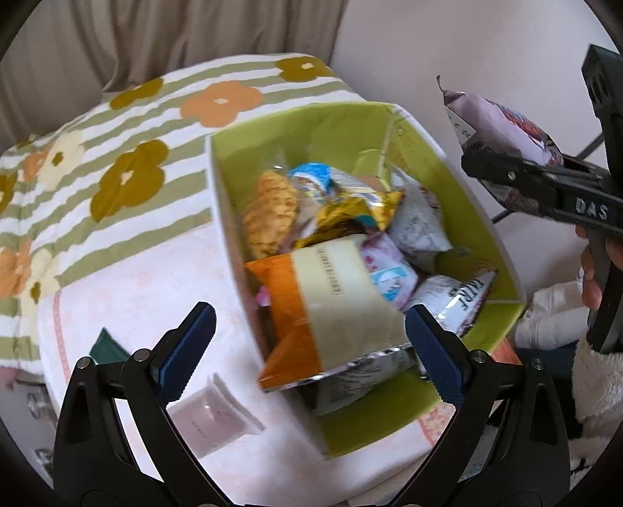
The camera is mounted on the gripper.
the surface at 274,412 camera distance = 0.21 metres
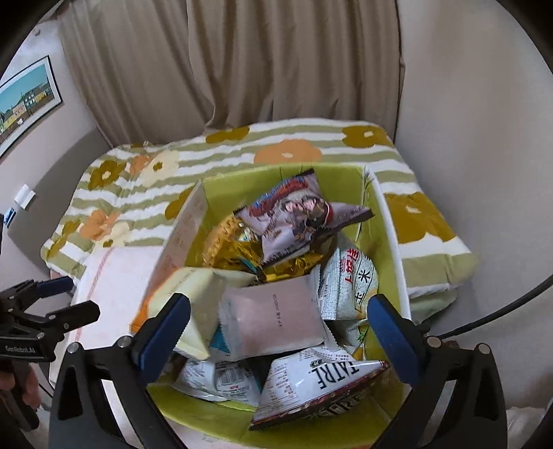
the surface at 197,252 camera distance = 0.27 metres
